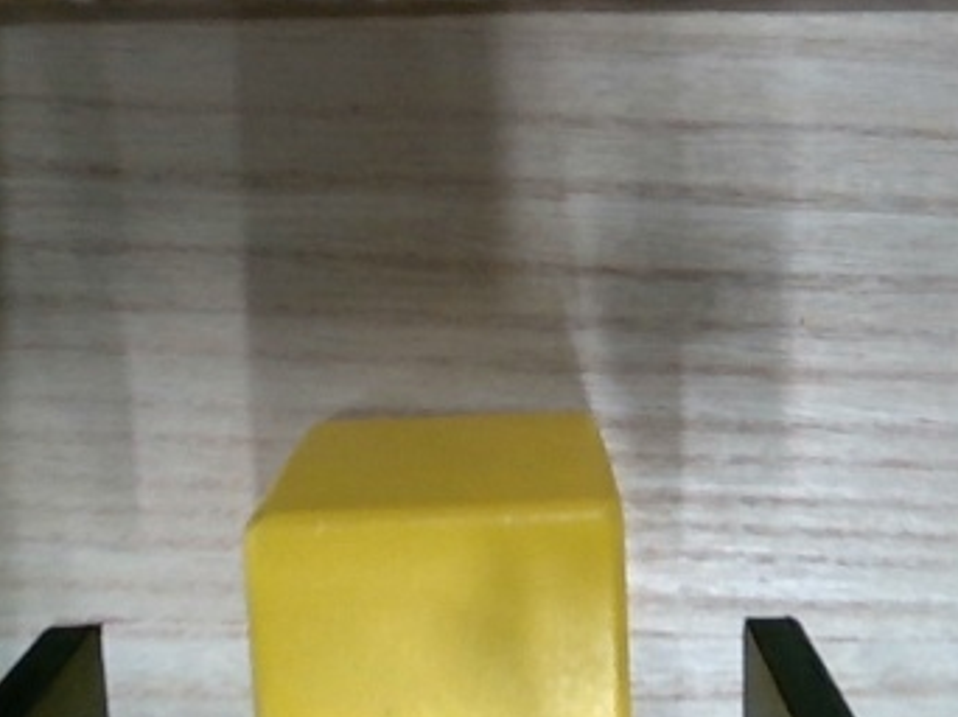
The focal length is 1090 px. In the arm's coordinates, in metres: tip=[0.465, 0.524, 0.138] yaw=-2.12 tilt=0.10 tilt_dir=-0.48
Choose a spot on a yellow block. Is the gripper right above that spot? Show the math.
Yellow block: pixel (438, 578)
Spot straight below the gripper: (425, 639)
Offset right in the picture ≈ 0.003 m
Offset up in the picture ≈ 0.017 m
Picture right, in the arm's axes = (cos(yaw), sin(yaw)) = (cos(-2.12), sin(-2.12)) = (-0.522, -0.853)
Picture up, in the arm's axes = (-sin(yaw), cos(yaw)) = (0.853, -0.522)
Move = offset right · picture right + offset up · picture up = 0.003 · (-0.522, -0.853) + 0.017 · (0.853, -0.522) = (0.013, -0.011) m
Target = tip + move = (0.465, 0.524) + (0.013, -0.011) = (0.478, 0.513) m
Distance to move = √(0.013² + (-0.011)²) = 0.017 m
Lined up (within 0.02 m)? 0.017 < 0.02, so yes
